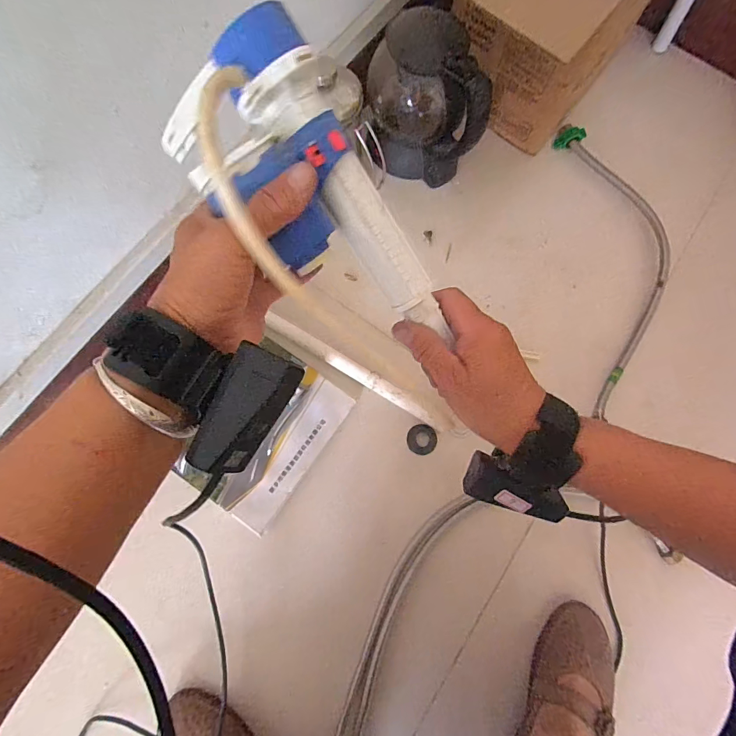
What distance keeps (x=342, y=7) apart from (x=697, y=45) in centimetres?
65.0

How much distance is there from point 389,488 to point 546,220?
502 mm

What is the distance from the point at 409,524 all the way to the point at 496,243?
459 mm

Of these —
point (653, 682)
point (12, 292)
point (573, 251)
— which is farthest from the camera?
point (573, 251)

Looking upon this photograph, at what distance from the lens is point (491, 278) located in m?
0.621

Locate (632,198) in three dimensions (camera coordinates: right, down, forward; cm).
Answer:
(44.0, -28.2, 64.6)

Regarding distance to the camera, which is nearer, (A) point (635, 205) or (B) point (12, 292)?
(B) point (12, 292)

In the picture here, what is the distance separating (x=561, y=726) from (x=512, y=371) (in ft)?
1.480

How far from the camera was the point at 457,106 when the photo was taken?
530 mm

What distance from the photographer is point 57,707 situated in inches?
17.79

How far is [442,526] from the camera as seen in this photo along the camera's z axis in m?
0.517

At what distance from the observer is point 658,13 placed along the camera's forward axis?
2.279 ft

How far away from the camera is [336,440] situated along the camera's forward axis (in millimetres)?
541

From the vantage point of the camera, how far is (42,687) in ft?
1.448

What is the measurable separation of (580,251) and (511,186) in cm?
16.1

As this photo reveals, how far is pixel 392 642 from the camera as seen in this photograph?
51.4cm

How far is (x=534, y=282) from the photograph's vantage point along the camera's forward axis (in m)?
0.621

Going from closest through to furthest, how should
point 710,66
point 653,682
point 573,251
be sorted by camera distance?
point 653,682, point 573,251, point 710,66

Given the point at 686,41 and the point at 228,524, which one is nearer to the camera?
the point at 228,524

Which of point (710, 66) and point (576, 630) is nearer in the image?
point (576, 630)

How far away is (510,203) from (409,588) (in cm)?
61.8

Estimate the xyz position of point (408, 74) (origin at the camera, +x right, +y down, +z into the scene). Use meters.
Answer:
(0.055, -0.395, 0.524)

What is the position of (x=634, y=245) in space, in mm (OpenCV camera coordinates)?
(430, -198, 627)
